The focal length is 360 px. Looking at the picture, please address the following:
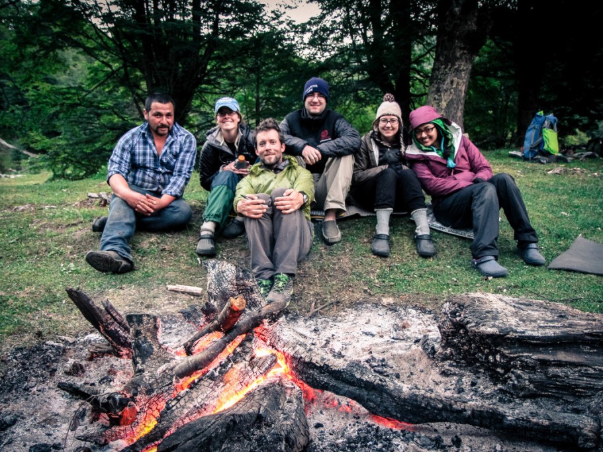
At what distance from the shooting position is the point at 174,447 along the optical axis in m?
1.52

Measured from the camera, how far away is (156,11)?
27.4 feet

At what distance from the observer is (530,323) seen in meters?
2.00

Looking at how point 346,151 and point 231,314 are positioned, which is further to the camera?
point 346,151

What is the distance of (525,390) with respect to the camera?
75.1 inches

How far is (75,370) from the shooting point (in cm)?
230

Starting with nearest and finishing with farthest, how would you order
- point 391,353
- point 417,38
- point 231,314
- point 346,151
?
point 231,314
point 391,353
point 346,151
point 417,38

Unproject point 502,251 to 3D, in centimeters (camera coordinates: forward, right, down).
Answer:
(434, 247, 32)

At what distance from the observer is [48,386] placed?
222 centimetres

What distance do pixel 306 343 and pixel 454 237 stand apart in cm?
317

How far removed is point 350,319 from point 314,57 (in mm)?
10452

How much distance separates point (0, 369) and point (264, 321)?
171 centimetres

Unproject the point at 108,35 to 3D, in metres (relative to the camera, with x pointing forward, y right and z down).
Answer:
(9.10, -4.88, -4.83)

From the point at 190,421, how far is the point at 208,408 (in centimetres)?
18

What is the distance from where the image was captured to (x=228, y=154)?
15.6ft

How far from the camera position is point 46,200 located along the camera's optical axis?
6743 mm

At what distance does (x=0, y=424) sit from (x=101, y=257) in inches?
75.3

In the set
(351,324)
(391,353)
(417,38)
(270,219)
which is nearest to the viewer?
(391,353)

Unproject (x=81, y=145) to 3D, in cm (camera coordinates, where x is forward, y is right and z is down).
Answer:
(974, -597, -219)

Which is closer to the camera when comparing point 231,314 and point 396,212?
point 231,314

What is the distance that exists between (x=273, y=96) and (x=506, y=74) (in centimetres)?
1303

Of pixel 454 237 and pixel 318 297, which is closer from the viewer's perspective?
pixel 318 297

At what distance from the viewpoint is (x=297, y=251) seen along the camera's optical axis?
3.58 m
